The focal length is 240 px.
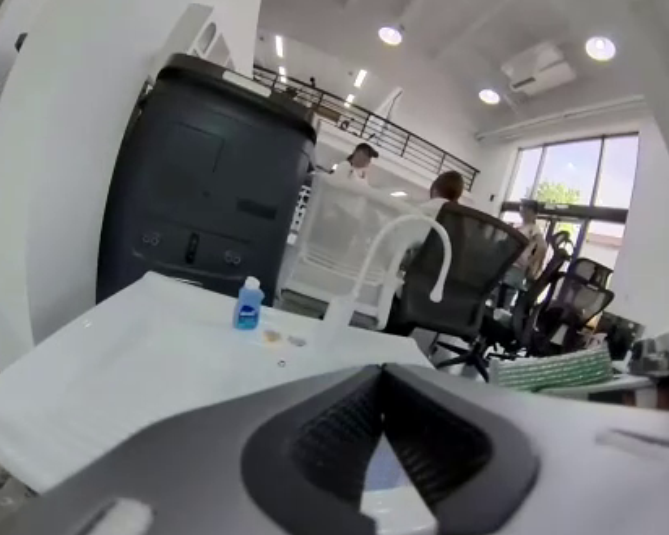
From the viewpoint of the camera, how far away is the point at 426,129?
5209 millimetres

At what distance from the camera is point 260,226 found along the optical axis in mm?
708

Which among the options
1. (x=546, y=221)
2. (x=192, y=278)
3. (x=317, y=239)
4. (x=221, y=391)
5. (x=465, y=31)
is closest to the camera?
(x=221, y=391)

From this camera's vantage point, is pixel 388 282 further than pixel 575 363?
Yes

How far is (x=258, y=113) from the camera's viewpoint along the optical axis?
23.27 inches

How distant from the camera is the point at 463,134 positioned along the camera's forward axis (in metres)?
5.320

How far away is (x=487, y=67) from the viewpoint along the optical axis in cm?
365.2

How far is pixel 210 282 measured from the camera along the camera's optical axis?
2.262 feet

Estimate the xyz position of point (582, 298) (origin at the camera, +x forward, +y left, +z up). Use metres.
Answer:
(1.160, -1.661, -0.251)

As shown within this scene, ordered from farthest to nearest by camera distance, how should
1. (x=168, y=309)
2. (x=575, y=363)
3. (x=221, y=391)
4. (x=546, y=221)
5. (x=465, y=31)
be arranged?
(x=546, y=221)
(x=465, y=31)
(x=168, y=309)
(x=221, y=391)
(x=575, y=363)

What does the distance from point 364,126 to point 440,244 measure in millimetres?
5268

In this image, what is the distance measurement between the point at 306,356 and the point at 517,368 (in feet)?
1.309

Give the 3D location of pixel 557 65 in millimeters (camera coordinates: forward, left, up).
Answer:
(2479, -4018, 3747)

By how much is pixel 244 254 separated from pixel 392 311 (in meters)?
0.713

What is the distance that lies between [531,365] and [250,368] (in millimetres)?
423

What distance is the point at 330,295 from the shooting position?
98.1cm

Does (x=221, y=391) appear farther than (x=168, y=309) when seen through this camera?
No

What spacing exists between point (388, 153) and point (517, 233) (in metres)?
5.237

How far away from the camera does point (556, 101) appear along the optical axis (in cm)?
309.7

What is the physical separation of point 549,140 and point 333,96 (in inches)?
206.20

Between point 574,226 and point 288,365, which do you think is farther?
point 574,226

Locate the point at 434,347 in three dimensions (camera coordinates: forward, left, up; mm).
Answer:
(1717, -742, -619)

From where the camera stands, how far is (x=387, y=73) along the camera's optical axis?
451.1 cm
